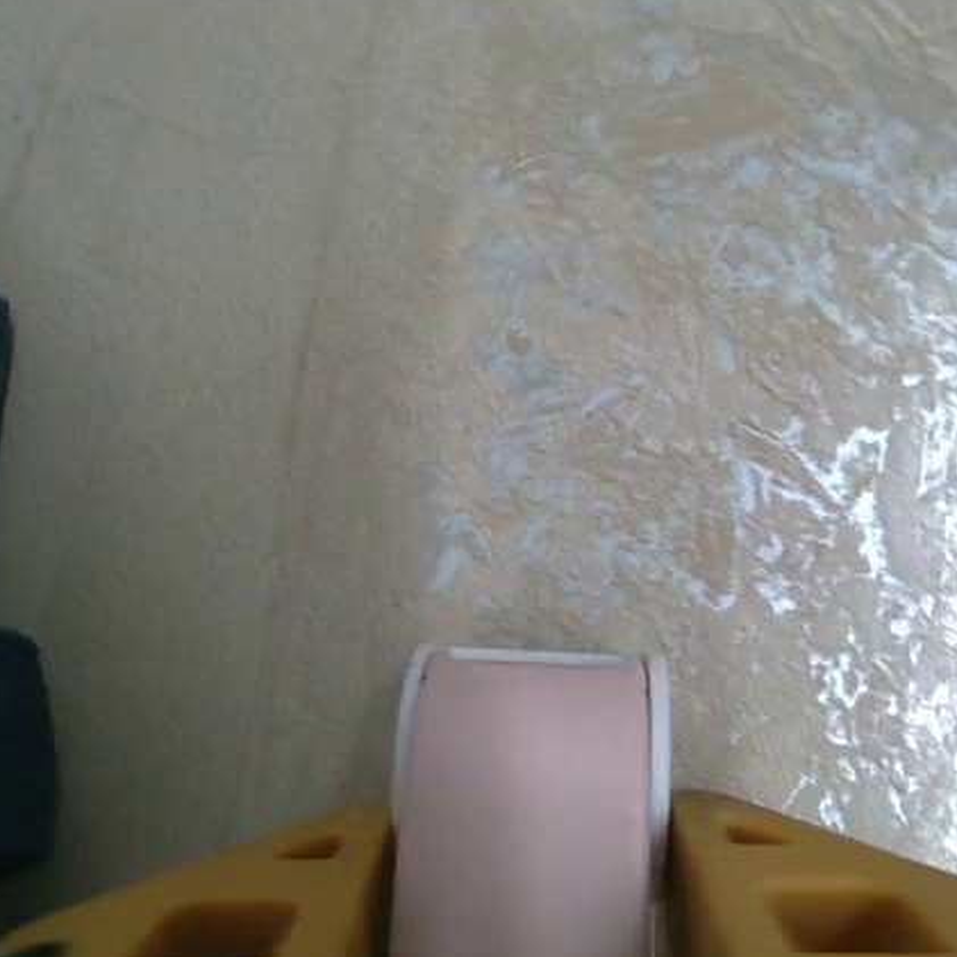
Measure the gap from the fingertips to the pink block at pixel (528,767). Measure in inches.

0.6

